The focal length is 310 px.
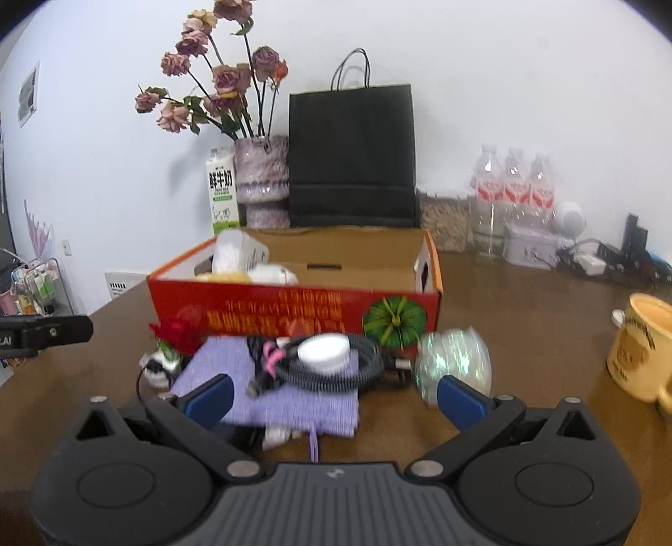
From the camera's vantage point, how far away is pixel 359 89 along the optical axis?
49.4 cm

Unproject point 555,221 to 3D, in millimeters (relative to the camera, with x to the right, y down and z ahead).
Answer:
(467, -175, 531)

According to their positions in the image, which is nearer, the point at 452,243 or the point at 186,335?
the point at 186,335

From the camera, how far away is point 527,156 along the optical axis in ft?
1.752

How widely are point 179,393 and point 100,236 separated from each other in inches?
49.16

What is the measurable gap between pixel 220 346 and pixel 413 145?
0.469 meters

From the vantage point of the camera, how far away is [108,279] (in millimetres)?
1110

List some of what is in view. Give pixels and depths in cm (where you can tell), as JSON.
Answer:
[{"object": "white round lid", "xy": [324, 351], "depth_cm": 23.9}, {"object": "purple notebook", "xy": [308, 407], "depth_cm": 20.4}, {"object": "coiled black cable", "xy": [361, 370]}, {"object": "yellow mug", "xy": [639, 349]}, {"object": "shiny ball", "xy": [456, 363], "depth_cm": 20.1}]

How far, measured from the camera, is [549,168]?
506mm

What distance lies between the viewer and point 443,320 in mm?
357

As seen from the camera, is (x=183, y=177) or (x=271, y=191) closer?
(x=271, y=191)

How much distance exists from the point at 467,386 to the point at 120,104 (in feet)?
4.140

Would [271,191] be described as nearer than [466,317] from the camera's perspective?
No

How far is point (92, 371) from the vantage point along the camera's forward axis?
278 mm

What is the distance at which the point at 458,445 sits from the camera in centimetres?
6.3

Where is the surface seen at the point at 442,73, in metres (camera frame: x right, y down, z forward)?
(0.226, -0.495, 0.510)

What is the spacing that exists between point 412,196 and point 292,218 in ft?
0.825

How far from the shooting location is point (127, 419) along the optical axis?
7.1cm
